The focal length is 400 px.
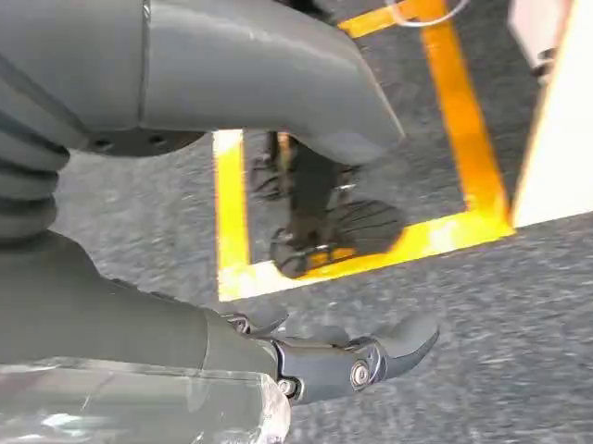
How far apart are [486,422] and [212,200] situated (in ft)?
2.223

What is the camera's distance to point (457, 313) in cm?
63.7

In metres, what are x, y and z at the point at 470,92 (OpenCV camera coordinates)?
(0.350, -0.263, 0.780)

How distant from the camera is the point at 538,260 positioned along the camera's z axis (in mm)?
617

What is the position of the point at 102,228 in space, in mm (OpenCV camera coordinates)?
(-456, 17, 986)

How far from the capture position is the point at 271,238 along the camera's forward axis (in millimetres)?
824

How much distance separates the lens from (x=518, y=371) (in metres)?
0.572

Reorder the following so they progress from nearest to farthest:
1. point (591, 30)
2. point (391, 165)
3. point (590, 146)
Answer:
1. point (591, 30)
2. point (590, 146)
3. point (391, 165)

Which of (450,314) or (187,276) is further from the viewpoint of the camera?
(187,276)

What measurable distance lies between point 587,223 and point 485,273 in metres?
0.182

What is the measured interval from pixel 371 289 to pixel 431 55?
1.726 feet

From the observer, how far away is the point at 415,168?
2.494ft

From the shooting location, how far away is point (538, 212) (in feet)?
1.960

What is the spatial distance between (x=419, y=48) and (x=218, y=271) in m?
0.650

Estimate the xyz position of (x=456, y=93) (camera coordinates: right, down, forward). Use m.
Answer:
(0.325, -0.261, 0.790)

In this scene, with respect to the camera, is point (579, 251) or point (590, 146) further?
point (579, 251)

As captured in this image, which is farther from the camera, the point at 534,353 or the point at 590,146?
the point at 534,353

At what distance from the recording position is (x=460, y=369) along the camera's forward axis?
60.3cm

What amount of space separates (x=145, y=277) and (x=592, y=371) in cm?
83.2

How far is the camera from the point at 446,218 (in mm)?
702

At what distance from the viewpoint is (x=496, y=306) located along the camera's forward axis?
24.31 inches

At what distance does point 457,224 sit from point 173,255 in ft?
1.930

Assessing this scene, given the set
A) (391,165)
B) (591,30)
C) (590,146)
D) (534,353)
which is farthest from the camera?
(391,165)
